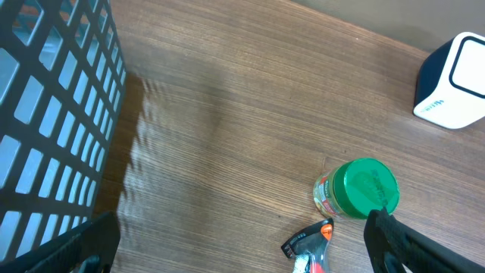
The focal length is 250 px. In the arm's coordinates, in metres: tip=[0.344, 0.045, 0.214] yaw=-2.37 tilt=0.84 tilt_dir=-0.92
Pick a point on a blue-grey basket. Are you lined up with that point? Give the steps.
Blue-grey basket: at (63, 71)
Spot straight below the gripper: (216, 231)
Error right in the image ~ -0.118 m
Error up in the image ~ 0.099 m
Image right, in the arm's axes = (cos(yaw), sin(yaw)) = (cos(-2.37), sin(-2.37)) = (-0.717, -0.697)
Image up, in the arm's axes = (-sin(yaw), cos(yaw)) = (0.697, -0.717)
Move = error right * image right + error up * image up = -0.118 * (-0.717, -0.697) + 0.099 * (0.697, -0.717) = (0.154, 0.011) m
Goal = tip + move = (0.344, 0.045) + (0.154, 0.011) = (0.498, 0.056) m
Length of the move = sqrt(0.154**2 + 0.011**2) = 0.154 m
Lined up (within 0.02 m)? 0.154 >= 0.02, so no
